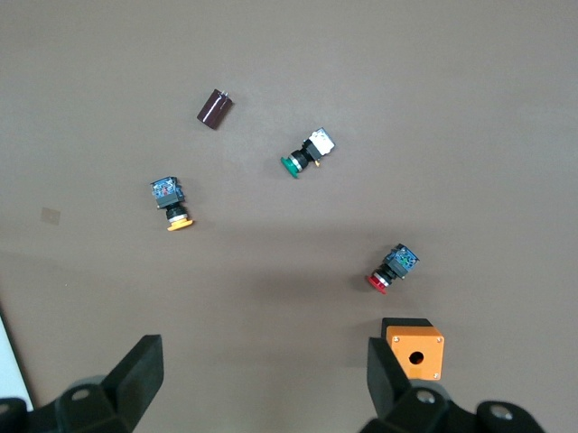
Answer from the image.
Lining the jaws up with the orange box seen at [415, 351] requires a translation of twenty centimetres right and eighteen centimetres down.
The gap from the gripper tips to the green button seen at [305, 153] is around thirty-eight centimetres.
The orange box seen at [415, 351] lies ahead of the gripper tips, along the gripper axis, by thirty-four centimetres.
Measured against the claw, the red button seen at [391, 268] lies right.
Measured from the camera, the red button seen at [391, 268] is fifty-four centimetres away.
